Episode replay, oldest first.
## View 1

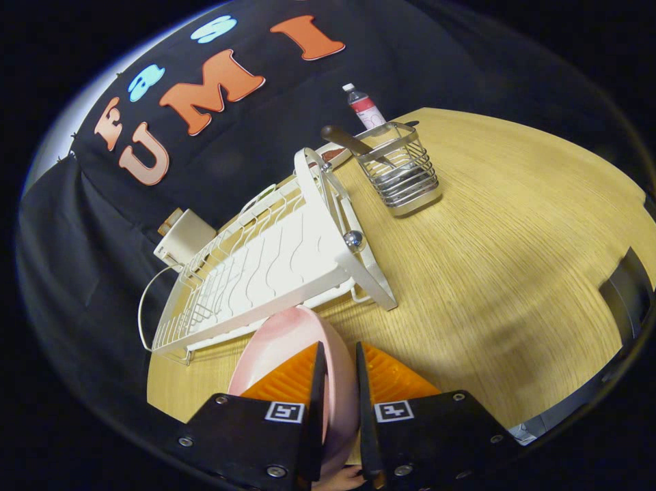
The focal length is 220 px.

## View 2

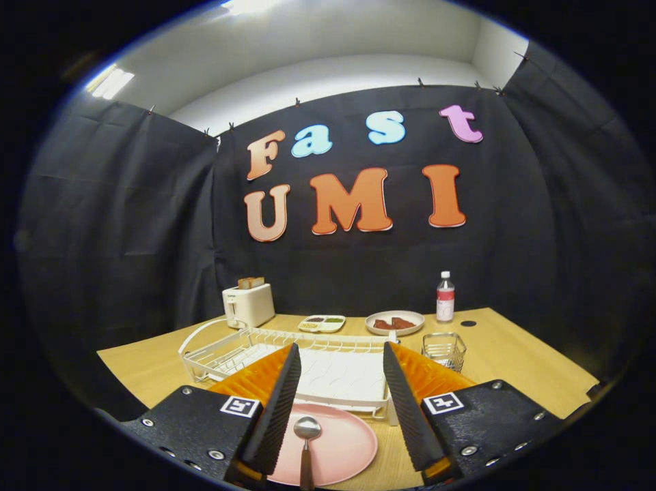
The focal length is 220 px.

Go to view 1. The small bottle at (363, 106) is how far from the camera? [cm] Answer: 44.2
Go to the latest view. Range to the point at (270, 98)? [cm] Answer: 140.1
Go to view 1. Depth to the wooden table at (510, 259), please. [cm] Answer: 13.7
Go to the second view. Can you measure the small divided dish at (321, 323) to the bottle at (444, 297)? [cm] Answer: 41.3
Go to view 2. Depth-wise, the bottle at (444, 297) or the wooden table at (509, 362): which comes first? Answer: wooden table
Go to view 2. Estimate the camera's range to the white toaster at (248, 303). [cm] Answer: 68.7
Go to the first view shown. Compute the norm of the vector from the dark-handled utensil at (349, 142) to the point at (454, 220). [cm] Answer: 13.3
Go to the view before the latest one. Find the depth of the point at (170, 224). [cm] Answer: 57.0
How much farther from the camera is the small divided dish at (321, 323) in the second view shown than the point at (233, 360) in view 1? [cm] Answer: 47.1
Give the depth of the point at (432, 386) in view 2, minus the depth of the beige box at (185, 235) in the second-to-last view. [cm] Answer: -50.0
